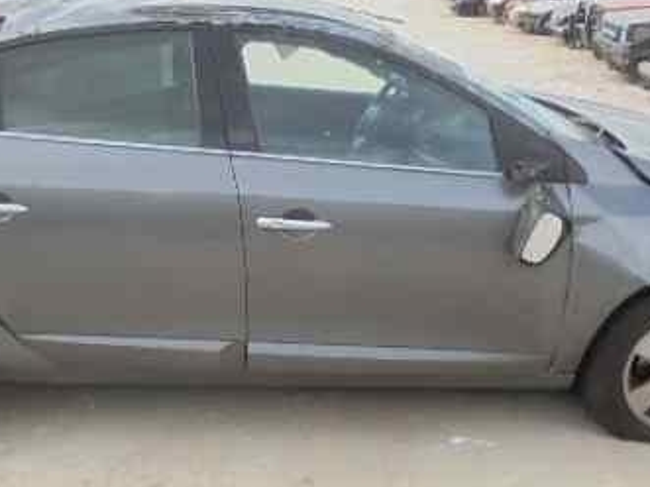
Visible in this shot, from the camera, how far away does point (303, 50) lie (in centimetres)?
330

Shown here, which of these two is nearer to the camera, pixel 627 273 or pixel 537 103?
pixel 627 273

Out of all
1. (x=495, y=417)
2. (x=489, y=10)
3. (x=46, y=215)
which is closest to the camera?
(x=46, y=215)

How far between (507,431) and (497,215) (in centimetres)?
91

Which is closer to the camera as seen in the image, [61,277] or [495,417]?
[61,277]

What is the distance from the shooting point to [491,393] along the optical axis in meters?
3.84

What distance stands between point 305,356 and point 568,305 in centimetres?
96

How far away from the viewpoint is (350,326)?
325cm

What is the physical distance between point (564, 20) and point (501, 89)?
1509 centimetres

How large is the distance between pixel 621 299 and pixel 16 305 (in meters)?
2.16

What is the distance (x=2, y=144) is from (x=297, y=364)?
1.30 metres

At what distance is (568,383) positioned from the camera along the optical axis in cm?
349

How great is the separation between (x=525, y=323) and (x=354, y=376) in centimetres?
64

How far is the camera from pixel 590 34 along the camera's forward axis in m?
16.1

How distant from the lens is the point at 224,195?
307 cm

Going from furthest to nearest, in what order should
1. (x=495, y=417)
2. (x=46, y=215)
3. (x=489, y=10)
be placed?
(x=489, y=10) > (x=495, y=417) > (x=46, y=215)

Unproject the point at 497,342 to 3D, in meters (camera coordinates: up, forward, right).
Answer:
(-0.36, 3.33, 0.62)

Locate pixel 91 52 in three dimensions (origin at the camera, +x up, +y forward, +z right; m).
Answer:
(0.69, 3.18, -0.84)

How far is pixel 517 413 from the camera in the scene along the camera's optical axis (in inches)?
146

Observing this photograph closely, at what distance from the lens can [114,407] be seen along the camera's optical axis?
3.59 m

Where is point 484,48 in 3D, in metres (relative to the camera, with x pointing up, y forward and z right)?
(3.59, 16.94, 2.90)

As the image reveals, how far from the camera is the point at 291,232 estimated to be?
310 cm

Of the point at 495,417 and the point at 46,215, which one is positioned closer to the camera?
the point at 46,215
